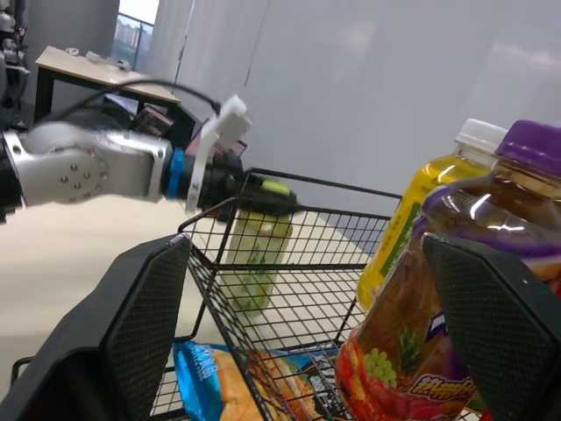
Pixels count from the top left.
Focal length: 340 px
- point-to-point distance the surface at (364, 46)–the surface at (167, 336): 91.3 cm
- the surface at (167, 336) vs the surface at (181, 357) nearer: the surface at (167, 336)
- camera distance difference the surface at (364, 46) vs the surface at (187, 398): 62.5 cm
